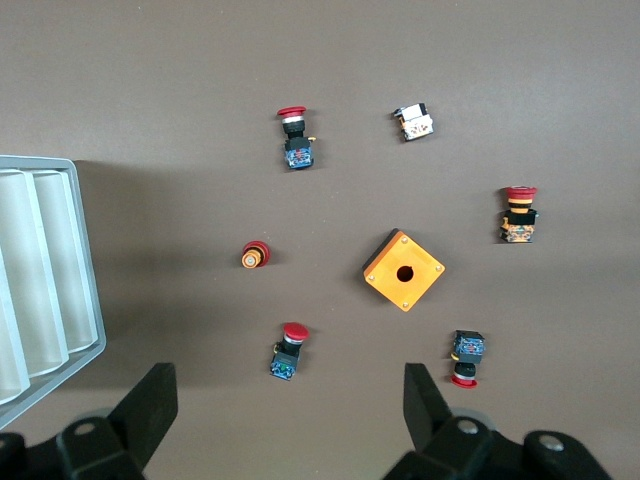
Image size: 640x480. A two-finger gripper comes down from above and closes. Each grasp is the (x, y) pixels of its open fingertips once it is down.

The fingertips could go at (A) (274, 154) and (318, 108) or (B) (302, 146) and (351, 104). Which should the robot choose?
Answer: A

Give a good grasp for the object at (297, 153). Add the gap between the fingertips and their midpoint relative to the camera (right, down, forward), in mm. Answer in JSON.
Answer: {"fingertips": [[278, 142], [316, 136]], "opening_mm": 52, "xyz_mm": [-34, -140, 516]}

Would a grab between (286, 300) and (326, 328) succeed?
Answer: No

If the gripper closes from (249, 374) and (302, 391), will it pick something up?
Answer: No

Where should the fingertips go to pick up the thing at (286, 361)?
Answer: [[268, 340], [306, 354]]

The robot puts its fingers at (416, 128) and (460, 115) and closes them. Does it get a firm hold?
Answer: No

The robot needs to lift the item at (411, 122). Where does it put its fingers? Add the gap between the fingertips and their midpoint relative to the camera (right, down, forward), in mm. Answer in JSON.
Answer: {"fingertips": [[392, 131], [432, 113]], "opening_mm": 57, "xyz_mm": [118, -161, 510]}

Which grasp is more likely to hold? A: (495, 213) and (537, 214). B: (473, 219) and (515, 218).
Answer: A

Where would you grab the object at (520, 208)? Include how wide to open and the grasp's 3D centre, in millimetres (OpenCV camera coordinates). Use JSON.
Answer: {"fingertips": [[508, 246], [523, 182]], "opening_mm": 89, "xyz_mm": [265, -41, 530]}

